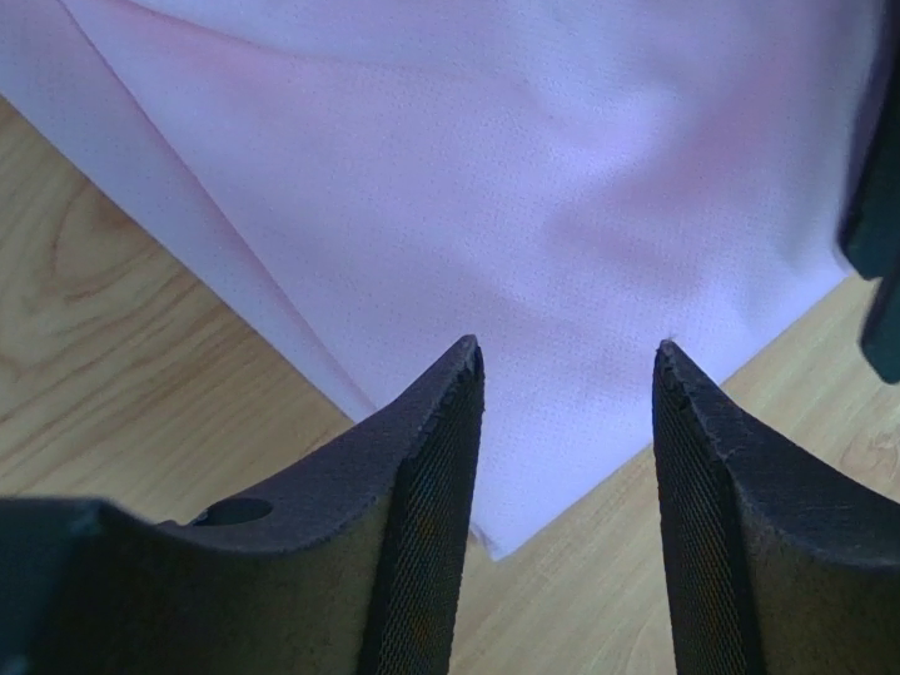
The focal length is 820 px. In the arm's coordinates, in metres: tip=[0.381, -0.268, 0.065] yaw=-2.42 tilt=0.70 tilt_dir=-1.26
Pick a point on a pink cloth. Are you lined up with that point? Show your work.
Pink cloth: at (450, 44)
Spot straight below the gripper: (509, 296)
Error right in the picture ≈ -0.011 m
Error up in the picture ≈ 0.055 m
Picture right, in the arm's axes = (cos(yaw), sin(yaw)) = (cos(-2.42), sin(-2.42)) = (-0.751, -0.661)
Picture up, in the arm's axes = (-sin(yaw), cos(yaw)) = (0.661, -0.751)
Move = error right * picture right + error up * picture up = -0.011 * (-0.751, -0.661) + 0.055 * (0.661, -0.751) = (0.045, -0.034) m
Target = tip + move = (0.381, -0.268) + (0.045, -0.034) = (0.426, -0.302) m
Distance to move = sqrt(0.045^2 + (-0.034)^2) = 0.056 m
Lined up (within 0.02 m)? 0.056 >= 0.02, so no
